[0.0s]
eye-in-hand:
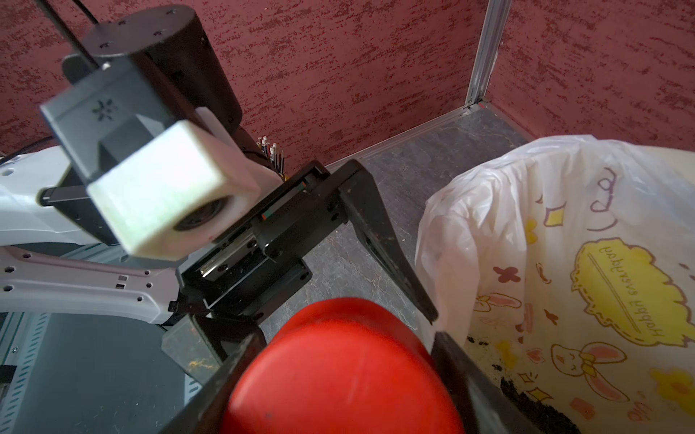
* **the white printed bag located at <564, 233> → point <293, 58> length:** 0.499 m
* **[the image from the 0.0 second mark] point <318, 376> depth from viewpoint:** 0.061 m
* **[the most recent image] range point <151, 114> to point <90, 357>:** 0.695 m
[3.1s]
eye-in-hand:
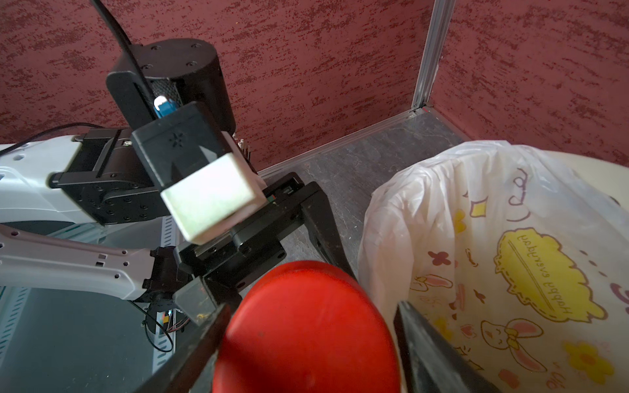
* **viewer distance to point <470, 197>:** 0.214 m
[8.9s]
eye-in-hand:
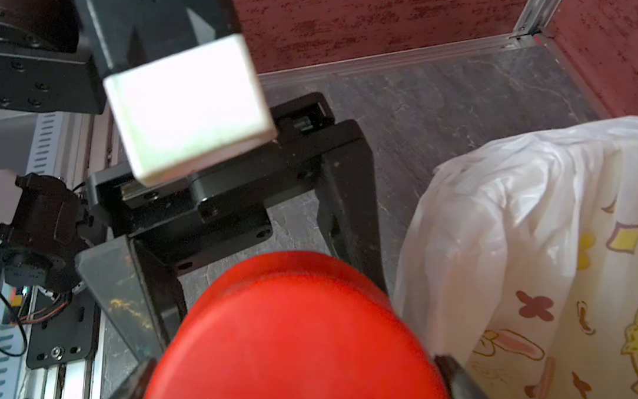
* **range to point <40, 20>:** 0.155 m
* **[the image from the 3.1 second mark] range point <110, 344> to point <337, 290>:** 0.617 m
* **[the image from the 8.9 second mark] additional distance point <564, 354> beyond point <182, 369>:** 0.219 m
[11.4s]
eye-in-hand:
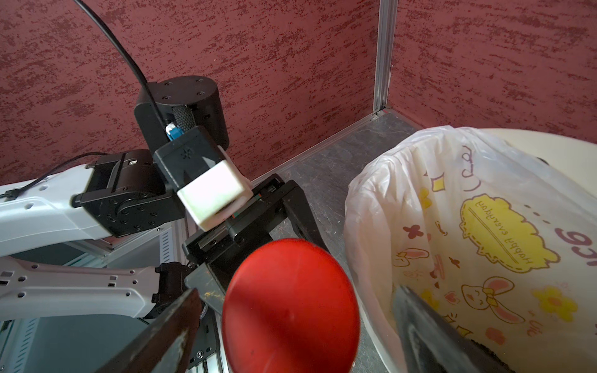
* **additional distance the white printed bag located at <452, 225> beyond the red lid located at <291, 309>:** 0.173 m
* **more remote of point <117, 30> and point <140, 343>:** point <117, 30>
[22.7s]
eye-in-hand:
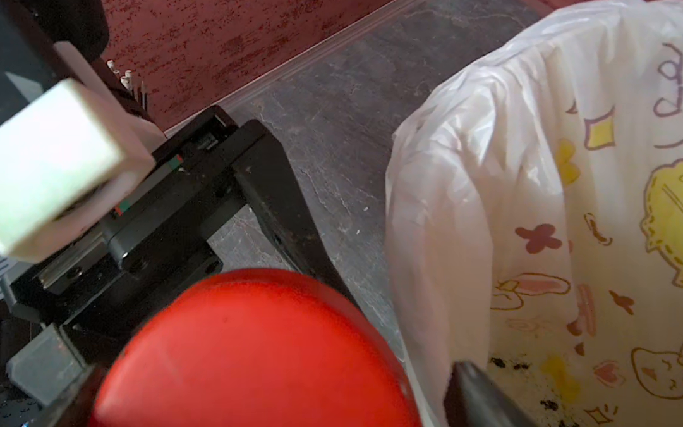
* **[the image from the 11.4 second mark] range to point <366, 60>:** 0.661 m
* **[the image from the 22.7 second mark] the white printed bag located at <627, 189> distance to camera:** 0.265 m
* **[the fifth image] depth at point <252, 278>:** 0.086 m
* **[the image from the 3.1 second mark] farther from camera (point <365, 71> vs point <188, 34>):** point <365, 71>
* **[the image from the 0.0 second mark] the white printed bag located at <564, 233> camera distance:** 0.213 m
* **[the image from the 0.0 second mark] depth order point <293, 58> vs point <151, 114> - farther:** point <293, 58>
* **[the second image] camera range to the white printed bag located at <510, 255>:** 0.242 m
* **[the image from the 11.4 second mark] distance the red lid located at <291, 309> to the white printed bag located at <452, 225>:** 0.266 m
